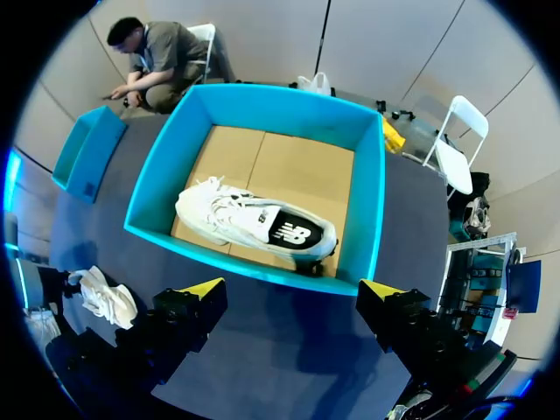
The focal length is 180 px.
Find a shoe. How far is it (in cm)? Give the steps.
Position in the image: (224, 213)
Edges: (248, 246), (265, 199)
Apparent size = √((265 − 248)² + (246 − 199)²) = 50 px
Physical size ≈ 7.0 cm
Distance = focal length × physical size / apparent size = 180 × 7.0 / 50 = 25.2 cm
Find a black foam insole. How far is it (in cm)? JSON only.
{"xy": [292, 232], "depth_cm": 30.6}
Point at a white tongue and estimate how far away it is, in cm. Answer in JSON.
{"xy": [255, 219], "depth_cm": 24.3}
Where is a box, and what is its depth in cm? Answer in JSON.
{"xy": [327, 120], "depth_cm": 32.1}
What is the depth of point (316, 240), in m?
0.30
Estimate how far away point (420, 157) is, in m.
1.35
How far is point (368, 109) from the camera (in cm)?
26.8
